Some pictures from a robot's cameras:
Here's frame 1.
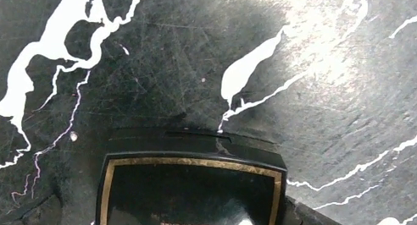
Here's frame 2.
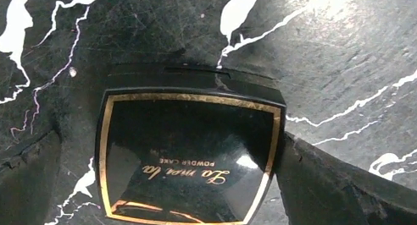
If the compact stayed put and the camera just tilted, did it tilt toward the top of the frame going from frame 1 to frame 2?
No.
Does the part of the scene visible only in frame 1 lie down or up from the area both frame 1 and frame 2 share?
Up.
